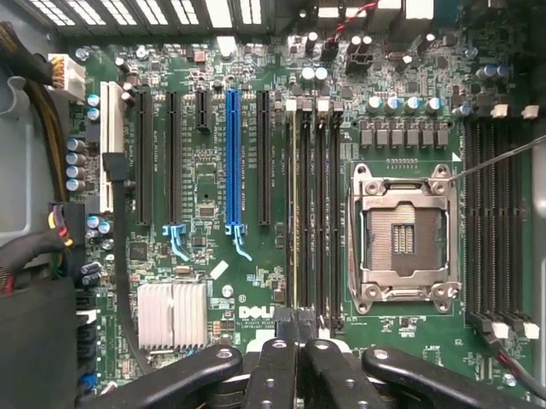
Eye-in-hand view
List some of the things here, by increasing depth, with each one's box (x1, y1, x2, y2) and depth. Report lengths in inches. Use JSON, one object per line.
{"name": "black cable", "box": [497, 346, 546, 401], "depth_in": 8.0}
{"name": "black cable", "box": [102, 153, 152, 374], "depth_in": 8.3}
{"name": "blue expansion slot", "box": [162, 224, 190, 262], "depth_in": 8.5}
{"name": "white expansion slot", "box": [99, 82, 125, 213], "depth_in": 8.6}
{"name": "blue expansion slot", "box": [225, 89, 252, 261], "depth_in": 8.6}
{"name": "black expansion slot", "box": [134, 92, 154, 227], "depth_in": 8.8}
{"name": "black expansion slot", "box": [256, 91, 272, 226], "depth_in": 8.8}
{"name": "black expansion slot", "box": [164, 92, 183, 225], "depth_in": 8.8}
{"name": "black expansion slot", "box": [195, 90, 212, 132], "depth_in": 8.9}
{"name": "black memory slot", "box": [315, 118, 328, 317], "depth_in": 9.0}
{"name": "black memory slot", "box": [298, 112, 311, 307], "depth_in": 9.0}
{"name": "black memory slot", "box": [464, 120, 480, 312], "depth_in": 9.0}
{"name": "black memory slot", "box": [479, 118, 495, 313], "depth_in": 9.0}
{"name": "black memory slot", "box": [329, 113, 343, 330], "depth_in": 9.0}
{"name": "black memory slot", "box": [508, 119, 525, 312], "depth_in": 9.0}
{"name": "black memory slot", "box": [493, 120, 511, 313], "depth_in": 9.0}
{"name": "black memory slot", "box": [284, 119, 295, 307], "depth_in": 9.1}
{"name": "green computer motherboard", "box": [82, 20, 532, 396], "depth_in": 9.1}

